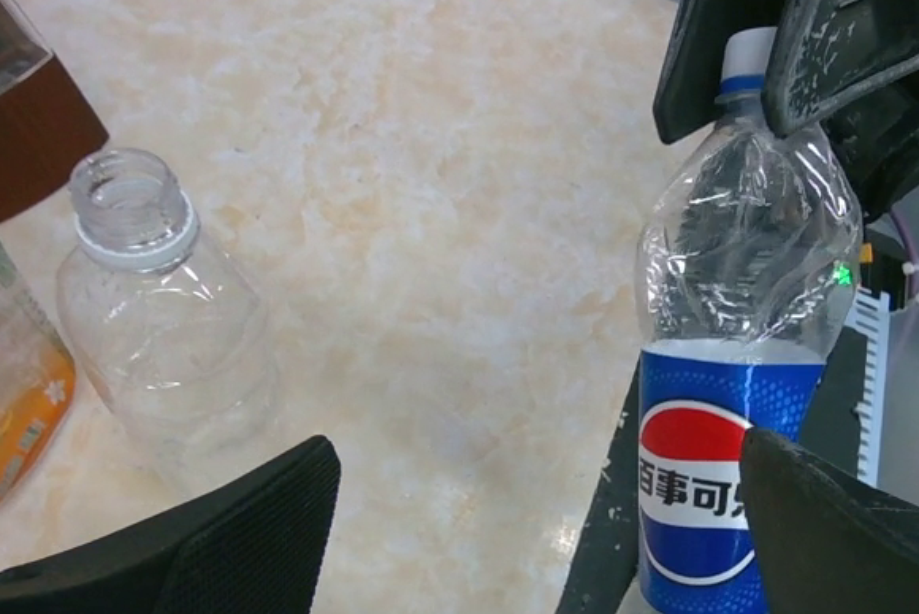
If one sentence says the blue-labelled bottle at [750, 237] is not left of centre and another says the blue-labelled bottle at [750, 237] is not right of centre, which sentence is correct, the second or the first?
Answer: the first
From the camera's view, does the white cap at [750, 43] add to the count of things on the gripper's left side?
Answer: no
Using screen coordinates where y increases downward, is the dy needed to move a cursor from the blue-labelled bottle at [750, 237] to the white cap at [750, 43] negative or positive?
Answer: negative
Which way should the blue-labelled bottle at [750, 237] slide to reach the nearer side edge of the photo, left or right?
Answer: right
